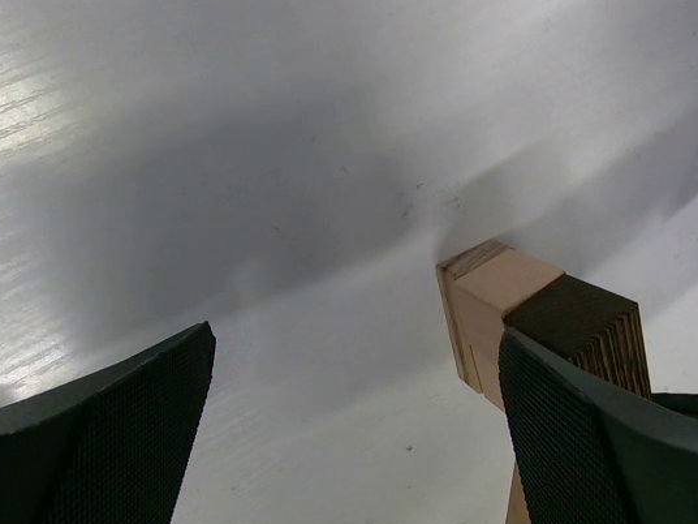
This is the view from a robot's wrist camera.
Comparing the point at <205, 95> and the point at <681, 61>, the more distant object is the point at <681, 61>.
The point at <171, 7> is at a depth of 0.143m.
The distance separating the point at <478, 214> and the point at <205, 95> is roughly 0.113m.
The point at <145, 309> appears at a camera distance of 0.164m.
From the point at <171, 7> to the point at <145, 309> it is 0.089m.
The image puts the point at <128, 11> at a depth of 0.139m.
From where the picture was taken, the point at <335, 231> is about 0.182m away.
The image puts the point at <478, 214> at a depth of 0.206m.
